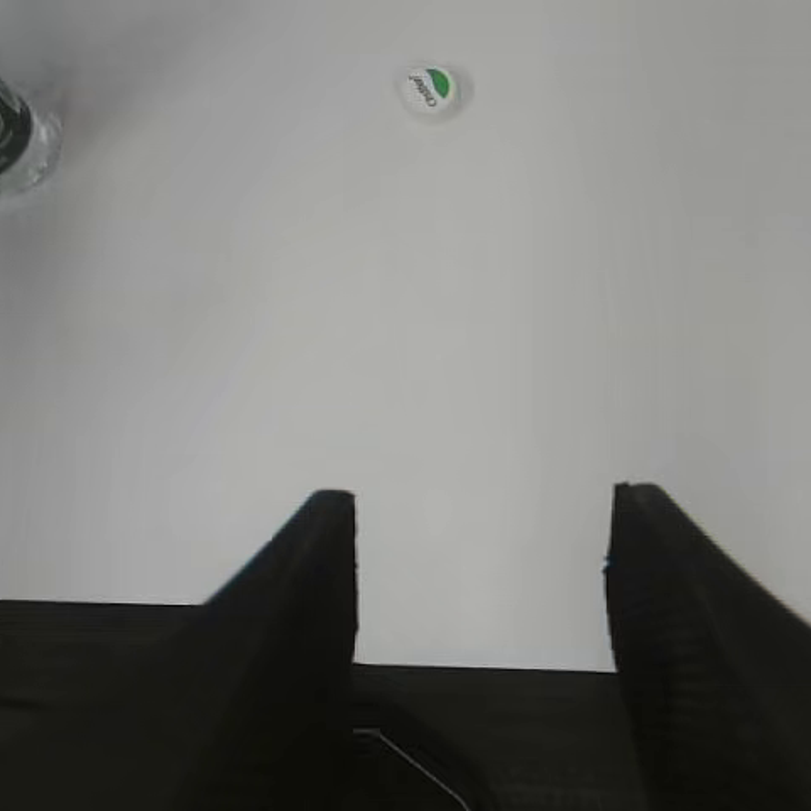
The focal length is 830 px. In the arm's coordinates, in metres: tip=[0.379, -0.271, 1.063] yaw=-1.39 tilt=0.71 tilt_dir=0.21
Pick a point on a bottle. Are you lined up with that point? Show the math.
Bottle: pixel (2, 136)
Where the gripper would land if it went straight down: (490, 594)
Offset right in the image: about -0.241 m
Offset up in the image: about 0.225 m
Image right, in the arm's axes = (cos(yaw), sin(yaw)) = (cos(-1.39), sin(-1.39)) = (0.180, -0.984)
Image up, in the arm's axes = (-sin(yaw), cos(yaw)) = (0.984, 0.180)
Move = offset right * image right + offset up * image up = -0.241 * (0.180, -0.984) + 0.225 * (0.984, 0.180) = (0.178, 0.278) m
Goal = tip + move = (0.379, -0.271) + (0.178, 0.278) = (0.557, 0.007) m
Length of the move = sqrt(0.178^2 + 0.278^2) = 0.330 m
Lined up (within 0.02 m)? 0.330 >= 0.02, so no
